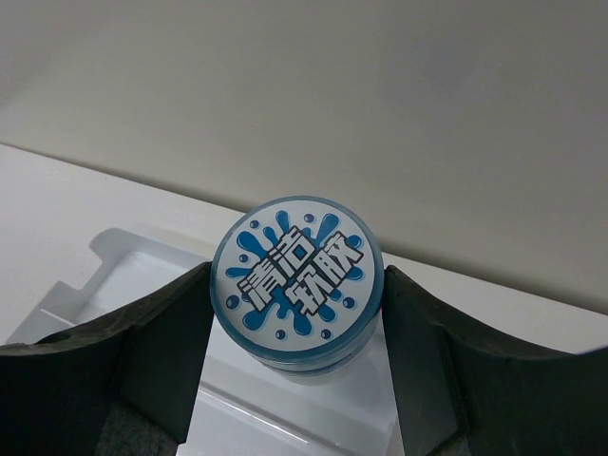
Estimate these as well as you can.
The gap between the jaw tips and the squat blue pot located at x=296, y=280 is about 17 mm.
